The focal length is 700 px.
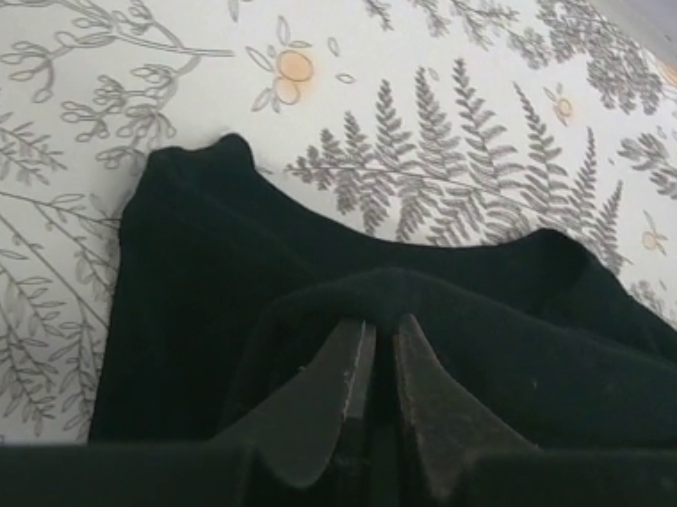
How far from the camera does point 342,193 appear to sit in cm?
24.7

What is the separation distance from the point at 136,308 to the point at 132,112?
0.061 meters

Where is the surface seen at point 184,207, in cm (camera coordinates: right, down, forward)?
(-4.6, -1.4, 21.2)

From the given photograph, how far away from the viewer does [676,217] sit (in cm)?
31.9

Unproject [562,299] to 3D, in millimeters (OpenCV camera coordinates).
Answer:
(88, 18, 270)

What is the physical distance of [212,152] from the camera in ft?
0.742

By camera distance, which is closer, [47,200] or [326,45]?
[47,200]

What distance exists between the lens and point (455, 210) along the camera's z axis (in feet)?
0.872

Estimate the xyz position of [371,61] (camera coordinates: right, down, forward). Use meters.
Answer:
(0.012, -0.071, 0.258)

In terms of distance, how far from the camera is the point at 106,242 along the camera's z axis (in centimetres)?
21.2

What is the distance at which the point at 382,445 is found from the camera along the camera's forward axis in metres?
0.107

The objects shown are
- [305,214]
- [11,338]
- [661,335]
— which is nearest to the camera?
[11,338]

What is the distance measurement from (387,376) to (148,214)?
126 millimetres

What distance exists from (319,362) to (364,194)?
14.4 centimetres

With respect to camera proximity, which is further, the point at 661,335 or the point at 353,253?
the point at 661,335

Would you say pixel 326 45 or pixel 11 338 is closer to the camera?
pixel 11 338

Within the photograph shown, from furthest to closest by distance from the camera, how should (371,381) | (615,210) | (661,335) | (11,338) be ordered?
(615,210)
(661,335)
(11,338)
(371,381)

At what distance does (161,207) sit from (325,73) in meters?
0.079

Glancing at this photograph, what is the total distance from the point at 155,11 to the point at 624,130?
208 millimetres

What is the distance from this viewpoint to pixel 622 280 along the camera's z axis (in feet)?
0.980

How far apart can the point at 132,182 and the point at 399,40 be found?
0.115 m

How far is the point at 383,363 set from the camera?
0.374 feet

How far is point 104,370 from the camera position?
8.11 inches
